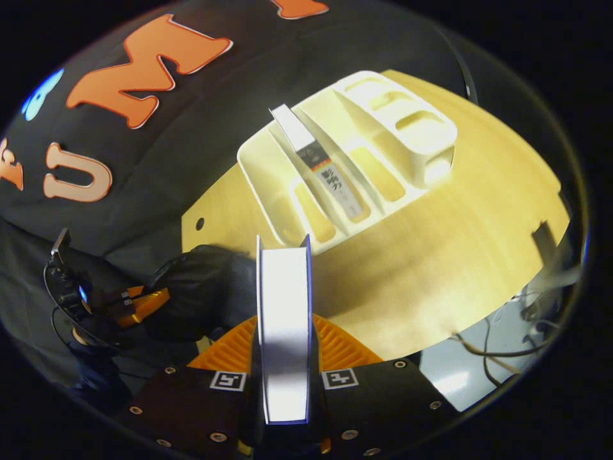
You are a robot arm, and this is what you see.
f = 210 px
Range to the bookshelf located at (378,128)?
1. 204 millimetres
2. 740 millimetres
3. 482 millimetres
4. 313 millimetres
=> 4. 313 millimetres
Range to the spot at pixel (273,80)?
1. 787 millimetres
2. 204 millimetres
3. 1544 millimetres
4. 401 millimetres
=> 4. 401 millimetres
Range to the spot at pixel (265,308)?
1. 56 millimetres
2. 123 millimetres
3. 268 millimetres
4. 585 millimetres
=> 2. 123 millimetres
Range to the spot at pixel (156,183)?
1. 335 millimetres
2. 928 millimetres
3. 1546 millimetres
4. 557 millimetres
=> 4. 557 millimetres
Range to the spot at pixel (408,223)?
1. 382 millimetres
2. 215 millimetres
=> 1. 382 millimetres
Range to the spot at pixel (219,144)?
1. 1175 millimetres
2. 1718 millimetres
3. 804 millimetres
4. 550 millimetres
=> 4. 550 millimetres
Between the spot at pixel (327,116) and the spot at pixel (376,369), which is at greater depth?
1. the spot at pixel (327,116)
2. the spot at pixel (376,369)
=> 1. the spot at pixel (327,116)
